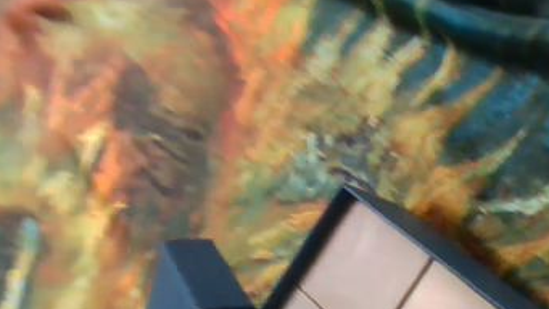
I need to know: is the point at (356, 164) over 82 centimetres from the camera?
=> nope
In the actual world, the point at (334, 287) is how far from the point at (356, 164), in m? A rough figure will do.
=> roughly 0.11 metres
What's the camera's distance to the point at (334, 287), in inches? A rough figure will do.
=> roughly 15 inches
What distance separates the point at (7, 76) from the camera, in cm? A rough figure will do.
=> roughly 73 centimetres
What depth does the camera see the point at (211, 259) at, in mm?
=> roughly 430 millimetres
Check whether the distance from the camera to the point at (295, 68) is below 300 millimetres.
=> nope
